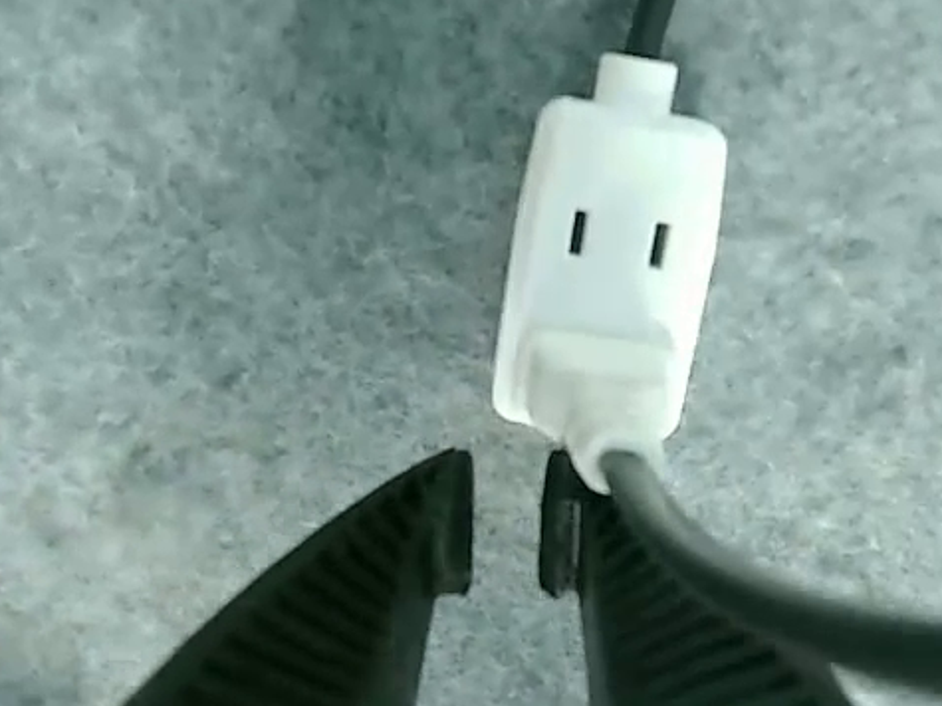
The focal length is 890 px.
need width of the two-slot socket at (609,246)
Answer in centimeters. Return JSON.
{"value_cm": 2.9}
Tell me the distance between the camera and the white plug at (599,393). Answer in centimeters. Return JSON.
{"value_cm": 11.5}
